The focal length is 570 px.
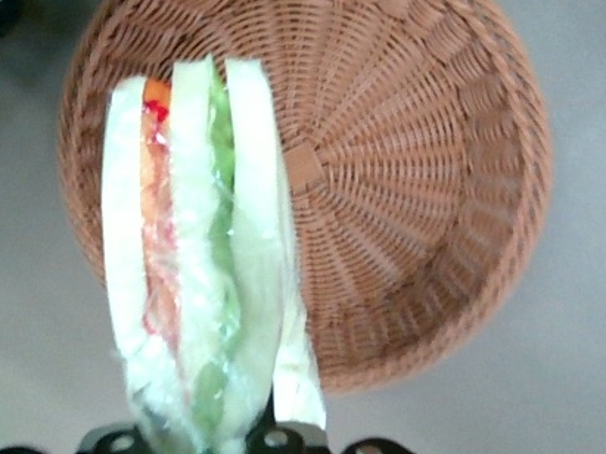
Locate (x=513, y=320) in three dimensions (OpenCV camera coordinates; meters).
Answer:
(0.149, 0.066, 0.411)

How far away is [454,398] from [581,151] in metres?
0.204

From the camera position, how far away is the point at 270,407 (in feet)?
0.430

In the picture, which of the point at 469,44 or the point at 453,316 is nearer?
the point at 469,44

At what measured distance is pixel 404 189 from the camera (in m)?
0.369

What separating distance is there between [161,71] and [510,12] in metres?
0.221

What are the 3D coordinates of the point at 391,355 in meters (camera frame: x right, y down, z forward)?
(0.057, 0.083, 0.373)

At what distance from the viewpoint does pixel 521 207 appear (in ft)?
1.055

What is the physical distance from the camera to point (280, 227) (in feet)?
0.456

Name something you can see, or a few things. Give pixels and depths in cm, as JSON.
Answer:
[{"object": "sandwich", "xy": [196, 266], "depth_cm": 13.0}, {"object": "basket", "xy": [406, 120], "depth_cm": 35.3}]

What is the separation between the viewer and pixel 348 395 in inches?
17.74

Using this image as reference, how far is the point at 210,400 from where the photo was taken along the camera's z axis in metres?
0.121

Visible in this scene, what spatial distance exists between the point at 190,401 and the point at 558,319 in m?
0.351

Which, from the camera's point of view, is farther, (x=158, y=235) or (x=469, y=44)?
(x=469, y=44)

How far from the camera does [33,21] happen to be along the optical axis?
38.0 cm

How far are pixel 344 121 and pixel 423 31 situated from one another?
7.1 cm

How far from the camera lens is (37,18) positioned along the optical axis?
37.8 centimetres
